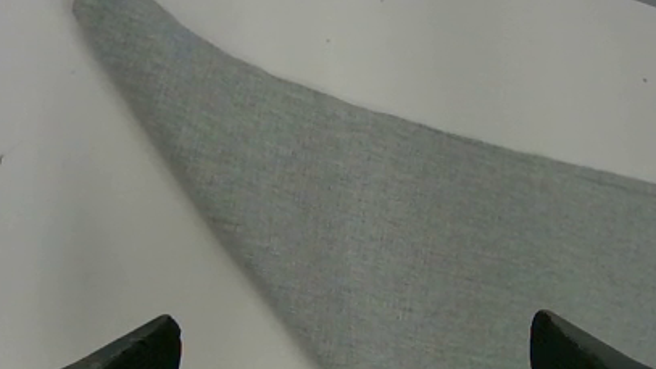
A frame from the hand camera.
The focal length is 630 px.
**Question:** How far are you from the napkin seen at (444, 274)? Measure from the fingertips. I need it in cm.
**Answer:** 25.9 cm

